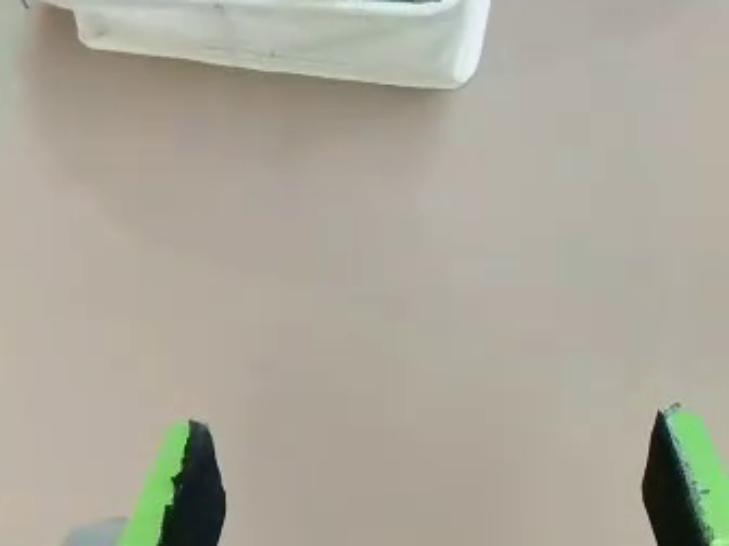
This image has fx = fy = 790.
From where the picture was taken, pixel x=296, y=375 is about 508 mm away.
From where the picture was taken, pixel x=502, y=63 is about 501 mm away.
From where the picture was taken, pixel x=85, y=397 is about 517 mm away.
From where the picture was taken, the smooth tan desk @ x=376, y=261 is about 505 mm away.
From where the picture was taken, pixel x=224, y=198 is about 512 mm away.
